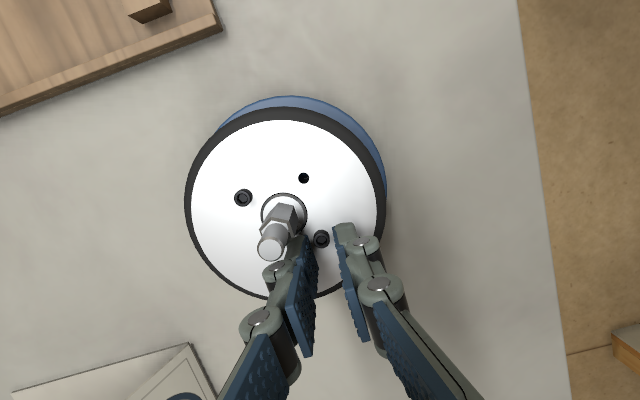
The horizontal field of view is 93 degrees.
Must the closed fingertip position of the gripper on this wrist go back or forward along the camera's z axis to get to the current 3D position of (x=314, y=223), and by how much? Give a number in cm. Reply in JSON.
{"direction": "forward", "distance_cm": 1.9}

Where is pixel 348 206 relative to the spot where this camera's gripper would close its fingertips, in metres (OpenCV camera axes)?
(0.014, -0.030, 0.017)

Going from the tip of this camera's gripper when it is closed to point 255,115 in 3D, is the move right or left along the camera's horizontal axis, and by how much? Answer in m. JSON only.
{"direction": "left", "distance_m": 0.040}

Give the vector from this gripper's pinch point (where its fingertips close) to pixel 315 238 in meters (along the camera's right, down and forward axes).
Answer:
(-0.006, -0.012, 0.011)

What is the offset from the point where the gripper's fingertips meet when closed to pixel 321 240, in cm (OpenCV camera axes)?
(-0.2, -1.0, 1.6)

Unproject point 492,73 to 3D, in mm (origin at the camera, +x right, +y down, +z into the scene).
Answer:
(133, -97, 235)

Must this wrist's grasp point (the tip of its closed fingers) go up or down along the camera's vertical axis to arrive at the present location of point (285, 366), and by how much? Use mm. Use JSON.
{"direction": "down", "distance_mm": 25}

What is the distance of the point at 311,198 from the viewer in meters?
0.183

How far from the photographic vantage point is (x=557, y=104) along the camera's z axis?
106.4 cm

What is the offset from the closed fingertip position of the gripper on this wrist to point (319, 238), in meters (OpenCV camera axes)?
(-0.004, -0.011, 0.015)

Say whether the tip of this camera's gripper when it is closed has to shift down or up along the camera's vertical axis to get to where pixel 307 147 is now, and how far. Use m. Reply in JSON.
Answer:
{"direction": "up", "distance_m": 0.064}

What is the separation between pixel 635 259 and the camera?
1.201m

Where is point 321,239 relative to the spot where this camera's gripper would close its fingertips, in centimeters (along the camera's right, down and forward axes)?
(-0.2, -1.1, 1.5)

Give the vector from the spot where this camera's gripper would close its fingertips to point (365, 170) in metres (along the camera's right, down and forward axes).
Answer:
(0.023, -0.051, 0.012)

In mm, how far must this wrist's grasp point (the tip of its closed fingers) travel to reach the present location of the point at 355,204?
40

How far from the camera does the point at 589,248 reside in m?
1.190

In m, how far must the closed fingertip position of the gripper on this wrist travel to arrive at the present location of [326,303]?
0.131
